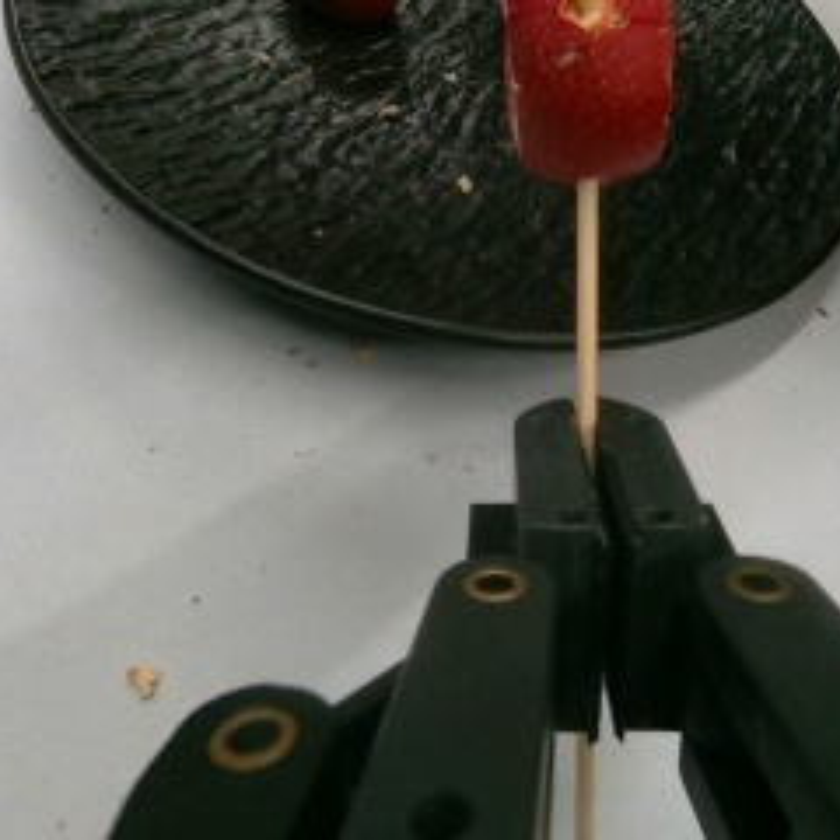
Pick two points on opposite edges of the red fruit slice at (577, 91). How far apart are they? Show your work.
Physical size: about 1.8 cm
Opposite edges: (509, 91), (670, 91)
Size in pixels = 670 - 509 = 161 px
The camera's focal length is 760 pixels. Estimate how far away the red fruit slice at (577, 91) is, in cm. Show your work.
Depth = focal length * physical size / size in pixels = 760 * 1.8 / 161 = 8.5 cm
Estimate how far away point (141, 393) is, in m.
0.141
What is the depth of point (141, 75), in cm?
15.9
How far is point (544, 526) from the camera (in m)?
0.077
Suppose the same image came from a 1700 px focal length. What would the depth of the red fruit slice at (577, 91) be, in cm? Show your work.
Depth = focal length * physical size / size in pixels = 1700 * 1.8 / 161 = 19.0 cm
